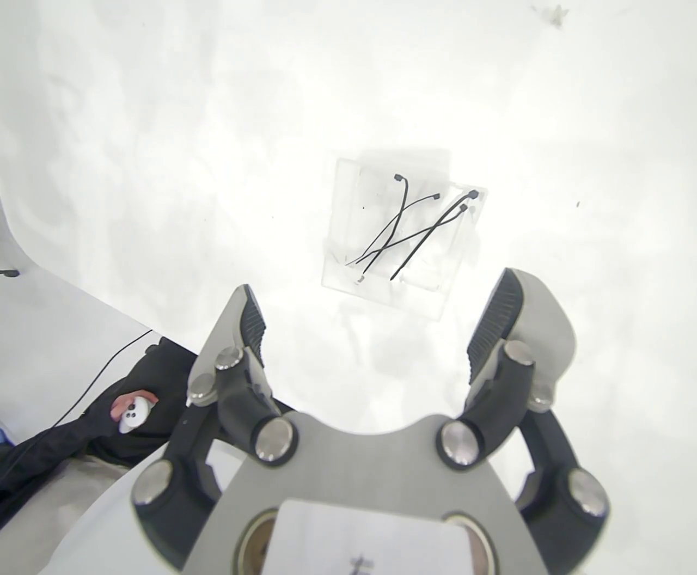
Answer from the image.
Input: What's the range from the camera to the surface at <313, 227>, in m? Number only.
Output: 0.212
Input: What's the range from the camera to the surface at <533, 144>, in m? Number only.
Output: 0.154
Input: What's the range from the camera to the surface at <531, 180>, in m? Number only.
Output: 0.161
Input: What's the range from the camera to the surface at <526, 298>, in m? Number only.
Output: 0.085
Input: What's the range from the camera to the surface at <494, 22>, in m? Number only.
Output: 0.139
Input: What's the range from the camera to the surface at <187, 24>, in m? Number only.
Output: 0.182
